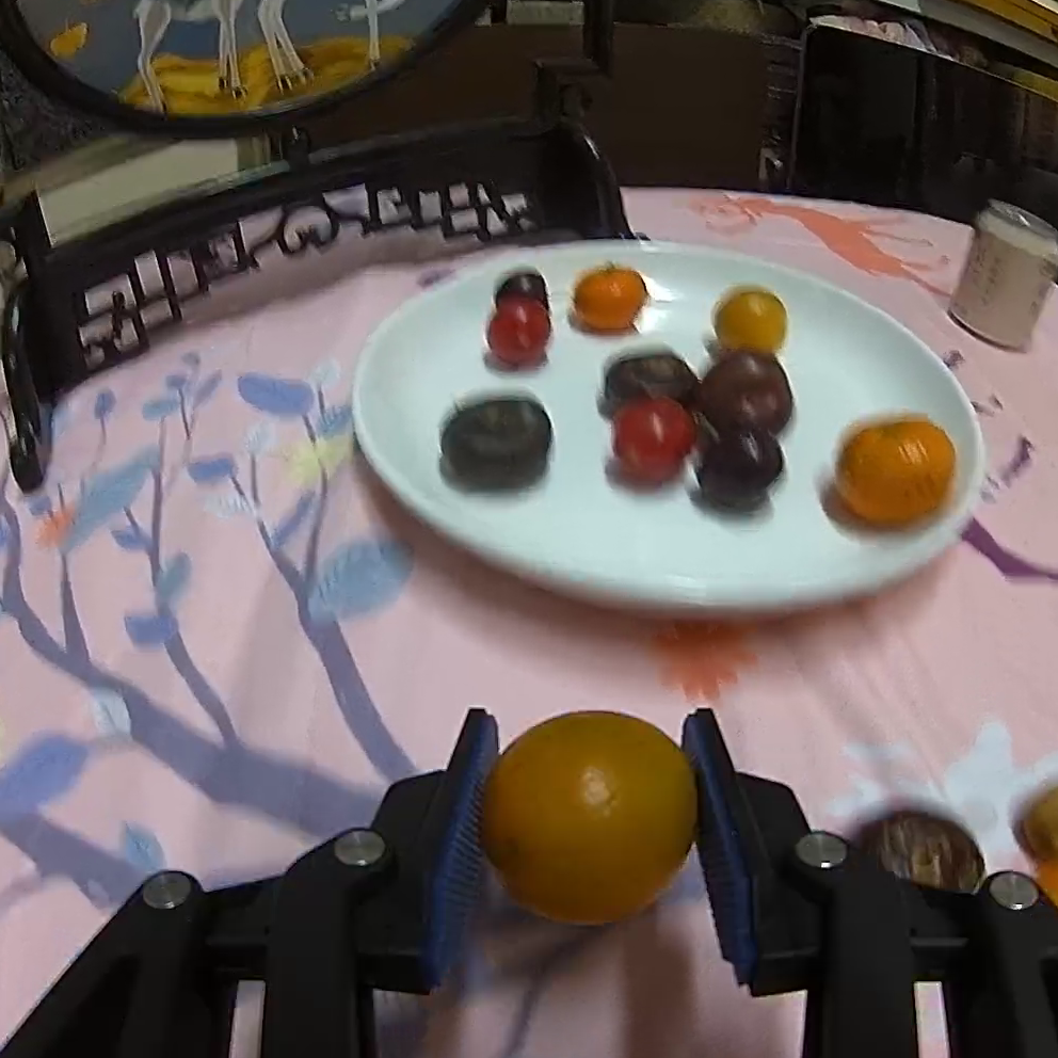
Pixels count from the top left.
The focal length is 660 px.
- The orange fruit seen at x=589, y=807 is where the dark brown round fruit seen at x=494, y=442 needs to go. Does it have to move closer to the camera or farther from the camera?
- closer
- With respect to the white plate seen at x=577, y=533, does the orange fruit seen at x=589, y=807 appear down or up in the frame?
- down
- Is the dark brown round fruit seen at x=494, y=442 too wide for fingers limited to a 2 cm opening? True or false?
- true
- Tell me whether the dark brown round fruit seen at x=494, y=442 needs to go down or up in the image to reach the orange fruit seen at x=589, y=807.
- down
